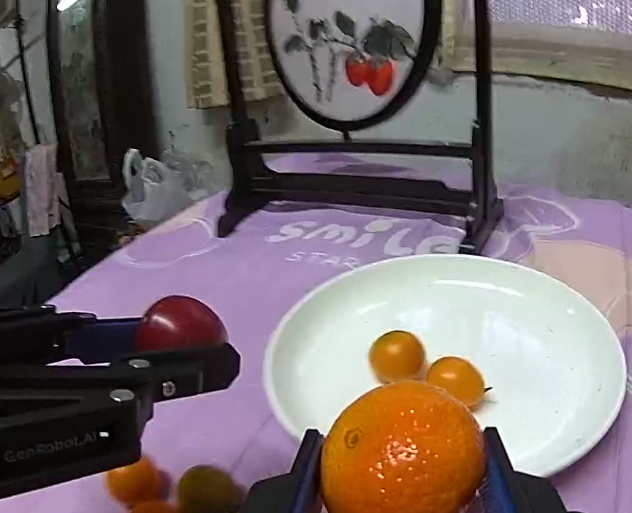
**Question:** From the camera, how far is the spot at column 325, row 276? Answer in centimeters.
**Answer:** I'd say 45.4 cm.

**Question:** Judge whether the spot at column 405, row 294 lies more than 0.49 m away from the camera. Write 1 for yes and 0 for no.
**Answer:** 0

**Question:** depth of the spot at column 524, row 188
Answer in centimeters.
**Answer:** It's about 57.8 cm away.

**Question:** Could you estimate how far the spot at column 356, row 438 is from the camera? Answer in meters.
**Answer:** 0.098 m or so.

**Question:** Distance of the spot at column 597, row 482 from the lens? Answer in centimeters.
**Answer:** I'd say 20.1 cm.

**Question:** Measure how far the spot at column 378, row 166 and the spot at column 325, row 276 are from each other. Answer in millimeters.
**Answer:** 308 mm or so.

